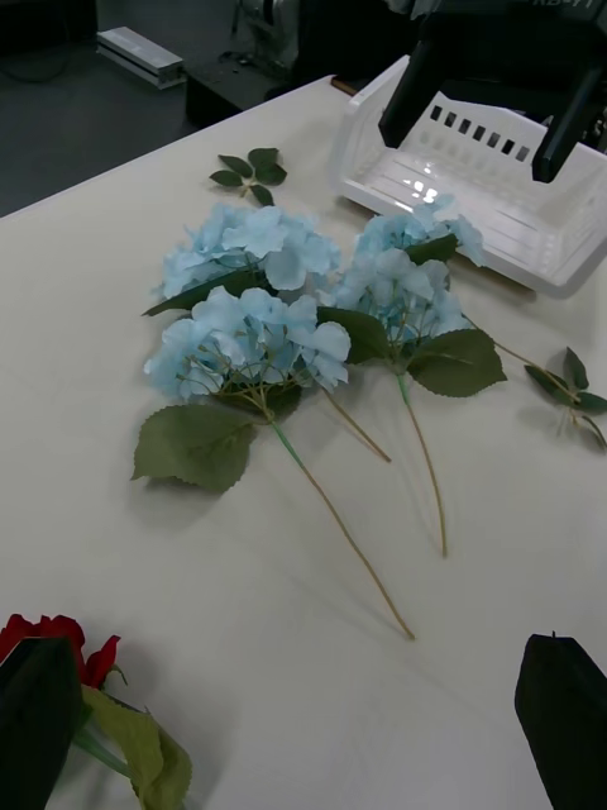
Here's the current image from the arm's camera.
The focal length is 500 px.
Verify: width of the green leaf at (209, 448) > 20 cm? Answer: no
Please tell me whether the thin stem at (278, 432) or the red bloom is farther from the camera. Answer: the thin stem
what is distance of the green leaf at (209, 448) to the camera
Round it. Answer: roughly 41 cm
